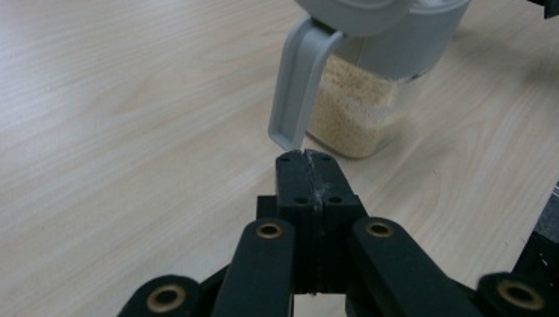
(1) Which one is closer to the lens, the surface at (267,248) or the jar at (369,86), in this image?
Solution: surface at (267,248)
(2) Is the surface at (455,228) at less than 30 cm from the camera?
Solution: yes
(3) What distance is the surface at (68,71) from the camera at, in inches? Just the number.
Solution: 10.0
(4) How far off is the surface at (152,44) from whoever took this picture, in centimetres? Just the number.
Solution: 28.8
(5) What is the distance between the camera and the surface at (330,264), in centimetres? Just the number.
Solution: 8.5
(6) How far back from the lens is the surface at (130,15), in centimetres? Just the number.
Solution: 31.7
